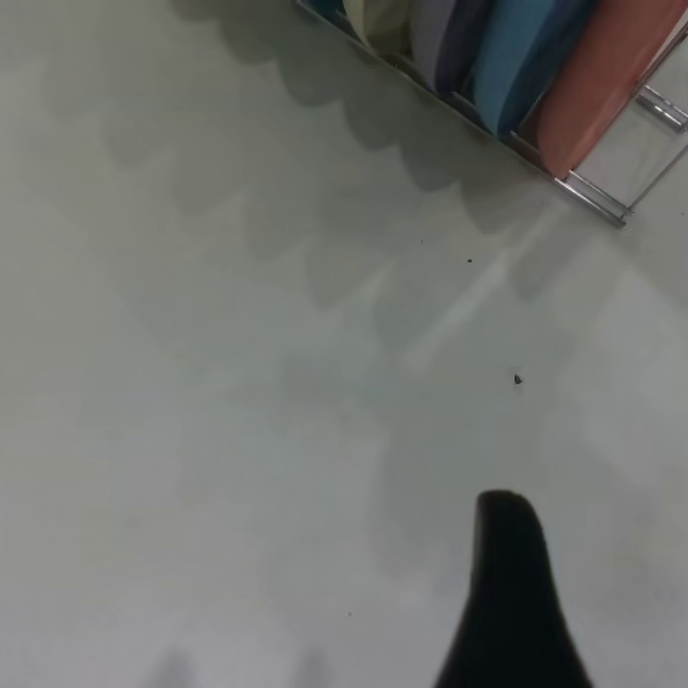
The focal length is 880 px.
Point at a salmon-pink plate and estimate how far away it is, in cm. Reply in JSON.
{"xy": [608, 79], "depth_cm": 34.8}
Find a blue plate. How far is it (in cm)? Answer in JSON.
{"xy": [522, 65], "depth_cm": 33.4}
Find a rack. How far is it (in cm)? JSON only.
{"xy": [622, 178], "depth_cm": 49.8}
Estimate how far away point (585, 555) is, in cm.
40.6
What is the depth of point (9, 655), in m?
0.33
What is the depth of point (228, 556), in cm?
36.5
